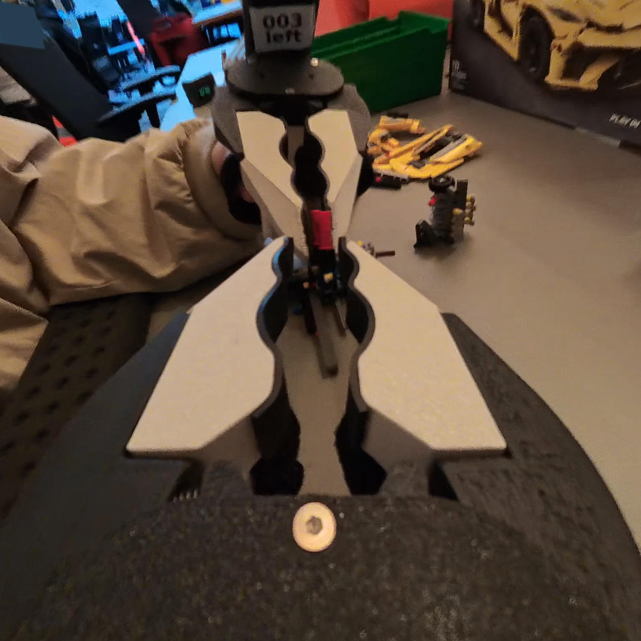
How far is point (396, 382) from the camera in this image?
0.08 m

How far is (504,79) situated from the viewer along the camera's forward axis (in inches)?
17.49

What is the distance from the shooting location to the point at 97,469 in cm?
6.4

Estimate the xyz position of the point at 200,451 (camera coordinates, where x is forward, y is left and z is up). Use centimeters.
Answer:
(6.6, 2.1, -2.2)

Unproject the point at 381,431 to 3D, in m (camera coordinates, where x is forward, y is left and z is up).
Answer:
(0.071, -0.012, -0.020)

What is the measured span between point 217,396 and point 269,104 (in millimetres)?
188

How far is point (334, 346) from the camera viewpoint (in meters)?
0.27

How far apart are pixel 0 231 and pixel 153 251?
0.416 ft

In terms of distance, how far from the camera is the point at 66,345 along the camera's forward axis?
12.07 inches

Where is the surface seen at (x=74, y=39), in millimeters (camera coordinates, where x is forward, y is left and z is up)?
(2817, 2118, 2431)

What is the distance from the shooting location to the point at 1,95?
2.36 m

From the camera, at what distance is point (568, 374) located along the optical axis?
21.8 centimetres

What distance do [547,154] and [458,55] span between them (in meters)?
0.26

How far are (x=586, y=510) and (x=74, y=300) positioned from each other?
0.40 metres

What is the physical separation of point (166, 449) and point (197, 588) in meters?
0.02

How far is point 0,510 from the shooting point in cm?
22.2

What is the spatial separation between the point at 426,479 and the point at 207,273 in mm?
328

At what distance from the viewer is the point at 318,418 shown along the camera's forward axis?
23.6 centimetres
